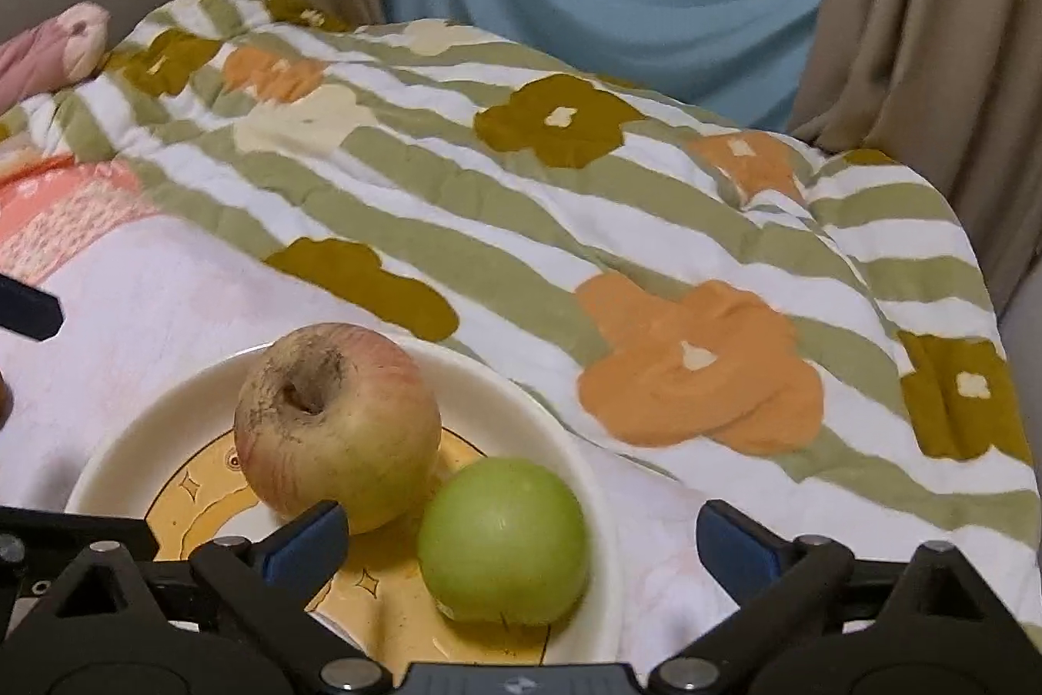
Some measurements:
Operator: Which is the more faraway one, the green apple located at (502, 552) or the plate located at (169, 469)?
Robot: The plate is the more distant one.
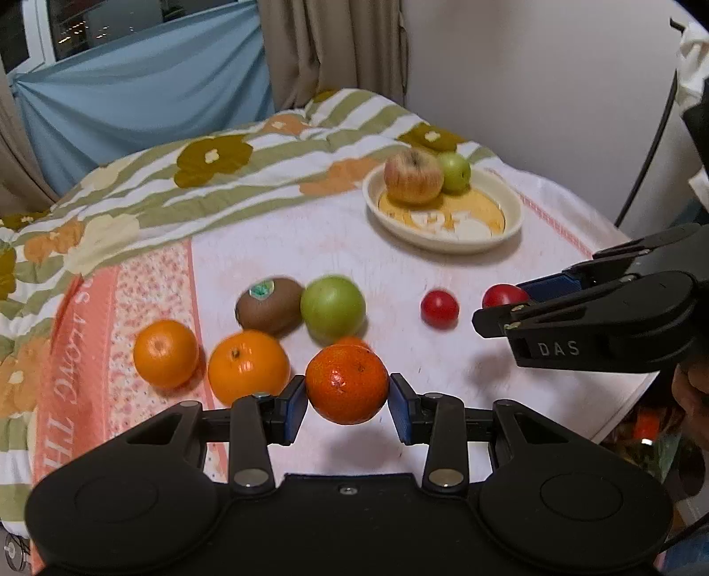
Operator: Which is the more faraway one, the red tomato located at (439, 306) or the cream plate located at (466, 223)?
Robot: The cream plate is the more distant one.
